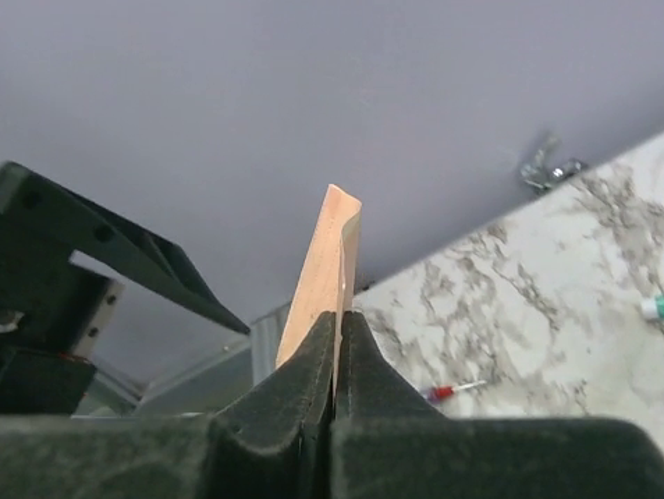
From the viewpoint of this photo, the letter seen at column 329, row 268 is 172 millimeters away.
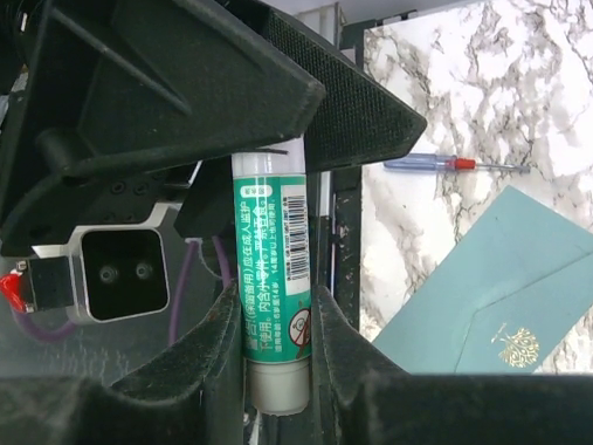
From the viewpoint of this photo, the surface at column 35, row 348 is 556 millimeters away.
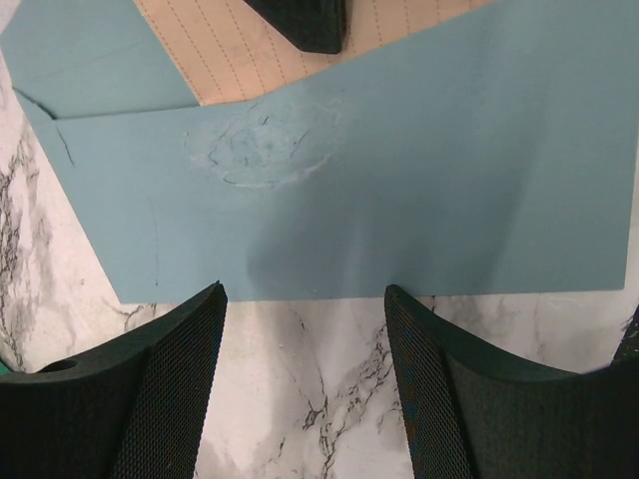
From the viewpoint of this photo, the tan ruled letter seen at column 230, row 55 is 141 millimeters away.
